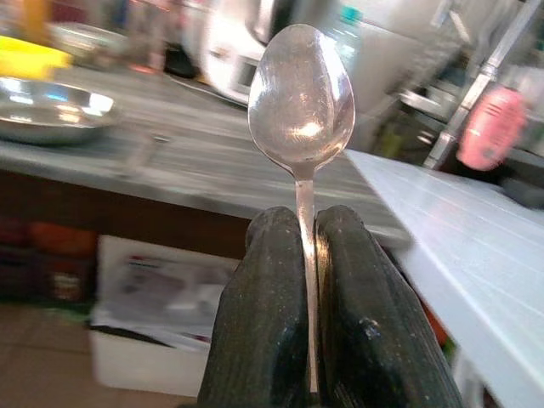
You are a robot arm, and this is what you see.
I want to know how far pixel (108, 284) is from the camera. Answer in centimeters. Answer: 82.2
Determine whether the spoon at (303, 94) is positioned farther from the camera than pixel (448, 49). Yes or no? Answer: No
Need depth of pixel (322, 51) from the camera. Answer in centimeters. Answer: 12.6
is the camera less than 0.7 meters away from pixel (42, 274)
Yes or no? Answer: No
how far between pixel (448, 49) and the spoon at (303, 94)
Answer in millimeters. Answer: 846
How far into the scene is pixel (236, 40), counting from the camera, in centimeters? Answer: 73.8
